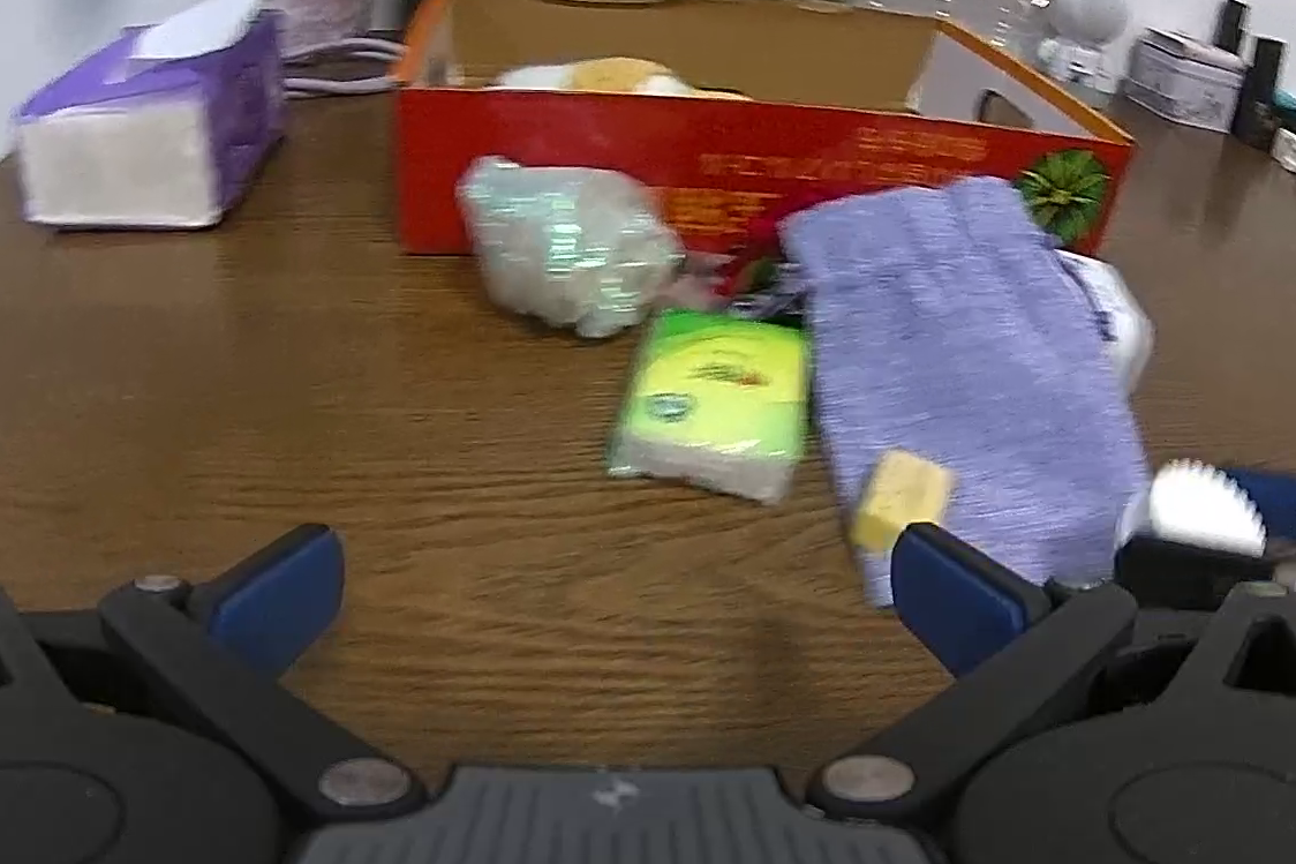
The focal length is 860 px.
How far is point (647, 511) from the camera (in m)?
0.233
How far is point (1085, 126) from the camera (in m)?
0.384
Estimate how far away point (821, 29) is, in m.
0.532
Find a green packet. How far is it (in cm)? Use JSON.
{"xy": [717, 390], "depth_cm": 24.7}
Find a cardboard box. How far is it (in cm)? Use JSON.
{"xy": [833, 83], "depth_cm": 55.3}
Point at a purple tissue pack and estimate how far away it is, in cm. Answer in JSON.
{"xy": [121, 140], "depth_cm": 32.1}
